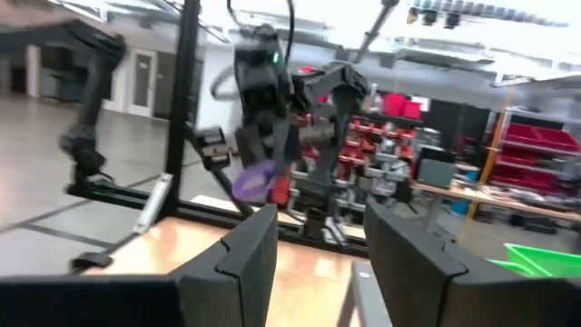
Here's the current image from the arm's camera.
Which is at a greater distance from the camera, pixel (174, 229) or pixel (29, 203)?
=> pixel (29, 203)
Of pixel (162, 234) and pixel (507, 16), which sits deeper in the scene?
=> pixel (507, 16)
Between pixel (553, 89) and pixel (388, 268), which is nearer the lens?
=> pixel (388, 268)
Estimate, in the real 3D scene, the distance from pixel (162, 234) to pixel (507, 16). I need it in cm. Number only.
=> 451.2
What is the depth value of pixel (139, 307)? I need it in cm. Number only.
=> 3.5
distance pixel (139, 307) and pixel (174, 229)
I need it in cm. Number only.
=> 68.8
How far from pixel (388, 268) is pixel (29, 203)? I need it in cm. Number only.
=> 320.2
